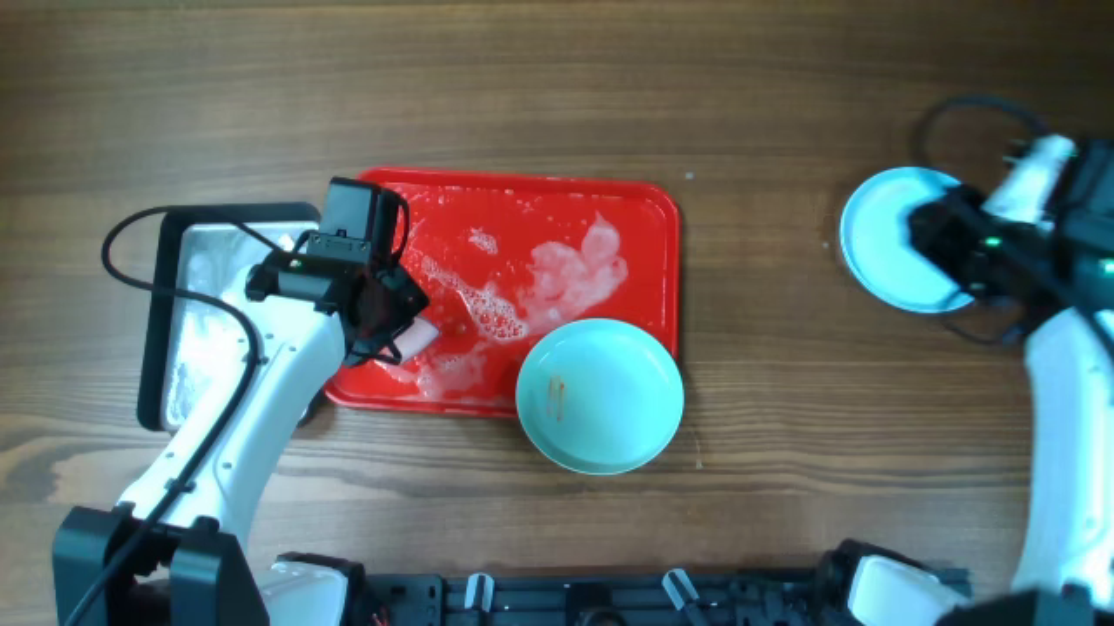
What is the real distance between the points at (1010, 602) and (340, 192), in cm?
52.4
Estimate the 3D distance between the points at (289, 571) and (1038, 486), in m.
0.535
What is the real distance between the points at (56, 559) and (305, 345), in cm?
18.1
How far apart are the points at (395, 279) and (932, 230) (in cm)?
47.1
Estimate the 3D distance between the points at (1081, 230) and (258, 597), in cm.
57.6
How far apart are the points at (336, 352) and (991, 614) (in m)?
0.432
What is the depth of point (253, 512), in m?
0.469
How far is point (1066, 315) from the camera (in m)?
0.480
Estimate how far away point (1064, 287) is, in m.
0.485
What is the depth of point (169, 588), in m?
0.482
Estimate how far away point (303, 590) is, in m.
0.600
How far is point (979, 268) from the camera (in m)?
0.618
